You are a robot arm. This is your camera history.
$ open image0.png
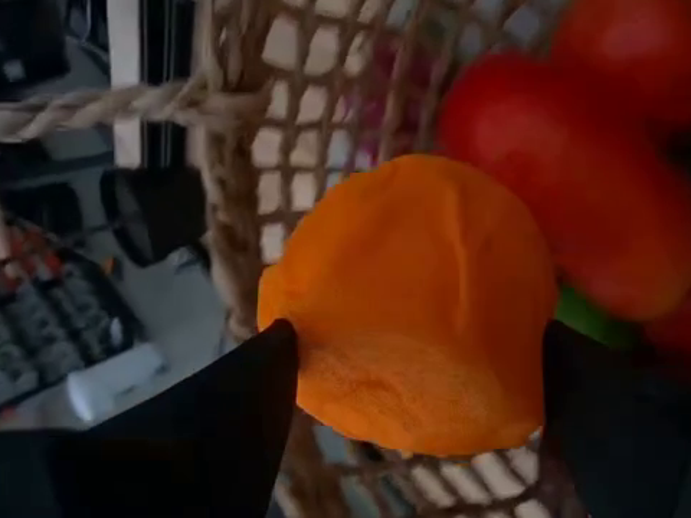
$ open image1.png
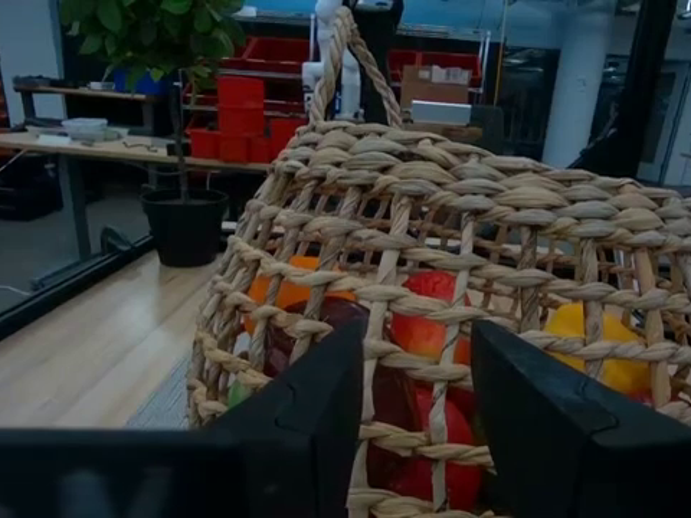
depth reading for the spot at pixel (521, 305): 16.5 cm
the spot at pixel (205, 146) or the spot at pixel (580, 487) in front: the spot at pixel (580, 487)
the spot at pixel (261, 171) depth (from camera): 219.0 cm
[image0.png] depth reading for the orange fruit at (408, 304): 10.2 cm
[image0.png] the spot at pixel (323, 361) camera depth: 10.6 cm
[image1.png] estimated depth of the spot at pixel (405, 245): 18.3 cm
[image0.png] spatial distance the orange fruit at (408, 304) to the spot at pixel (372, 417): 2.9 cm
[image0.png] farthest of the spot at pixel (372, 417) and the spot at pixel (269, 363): the spot at pixel (372, 417)
